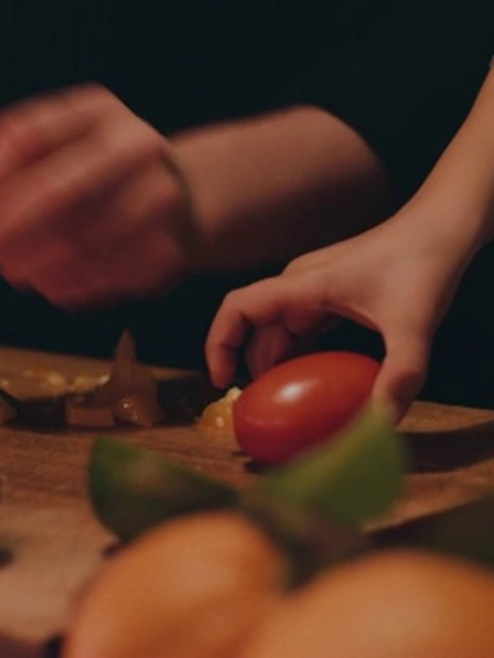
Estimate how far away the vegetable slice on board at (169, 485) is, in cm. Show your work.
Opposite edges: (95, 441), (233, 505)
Actual size ≈ 6.2 cm
Apparent size = √((233 - 95)² + (505 - 441)²) = 152 px
Focal length ≈ 1650 px
Distance from the camera = focal length × actual size / apparent size = 1650 × 6.2 / 152 = 67.3 cm
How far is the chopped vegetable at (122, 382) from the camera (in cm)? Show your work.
Opposite edges: (126, 328), (126, 424)
Actual size ≈ 7.3 cm
Apparent size = 424 - 328 = 96 px
Distance from the camera = focal length × actual size / apparent size = 1650 × 7.3 / 96 = 125.5 cm
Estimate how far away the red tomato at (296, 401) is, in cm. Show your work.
Opposite edges: (235, 439), (379, 363)
Actual size ≈ 10.4 cm
Apparent size = √((379 - 235)² + (439 - 363)²) = 163 px
Distance from the camera = focal length × actual size / apparent size = 1650 × 10.4 / 163 = 105.3 cm
